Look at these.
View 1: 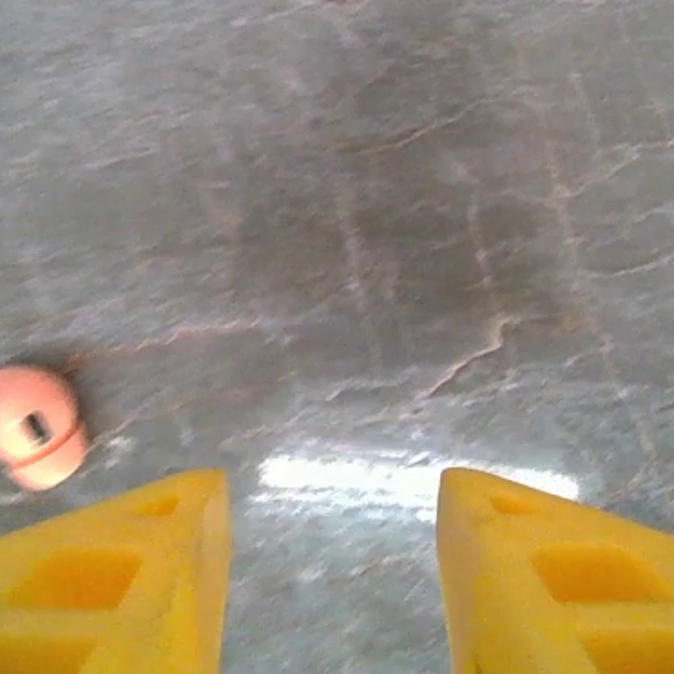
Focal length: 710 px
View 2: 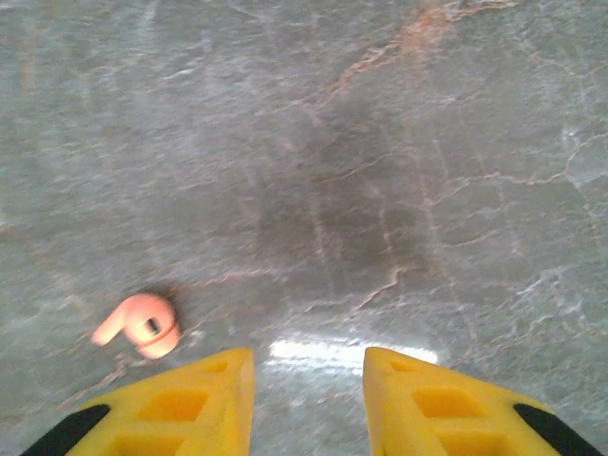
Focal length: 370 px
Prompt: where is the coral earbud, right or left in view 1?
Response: Left.

